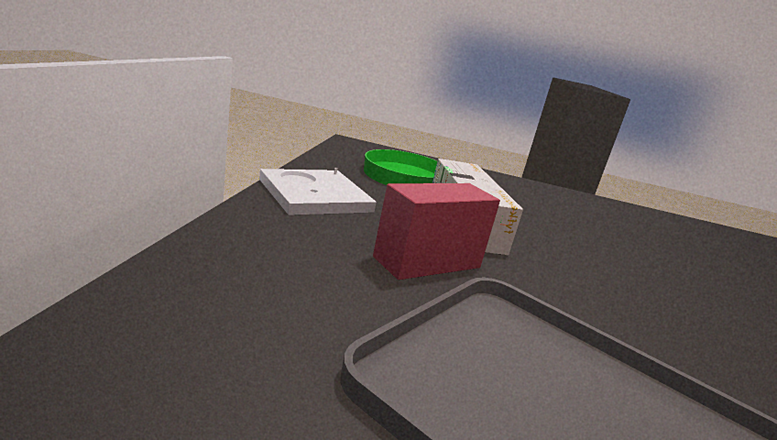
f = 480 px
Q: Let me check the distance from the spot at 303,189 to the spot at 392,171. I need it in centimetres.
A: 17.4 cm
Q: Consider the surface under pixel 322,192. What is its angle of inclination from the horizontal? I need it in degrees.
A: 0°
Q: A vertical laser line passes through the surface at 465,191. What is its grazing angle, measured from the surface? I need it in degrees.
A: 90°
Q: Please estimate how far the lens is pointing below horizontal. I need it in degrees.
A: 22°
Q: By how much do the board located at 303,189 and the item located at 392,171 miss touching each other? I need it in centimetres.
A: 6.6 cm
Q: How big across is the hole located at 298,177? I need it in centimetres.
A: 5.0 cm
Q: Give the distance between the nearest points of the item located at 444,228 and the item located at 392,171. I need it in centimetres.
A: 19.5 cm
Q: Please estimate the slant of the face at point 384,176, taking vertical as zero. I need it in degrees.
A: 5°
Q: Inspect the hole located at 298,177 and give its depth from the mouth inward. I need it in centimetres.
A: 0.6 cm
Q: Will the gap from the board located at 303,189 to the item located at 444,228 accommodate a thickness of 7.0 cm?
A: yes
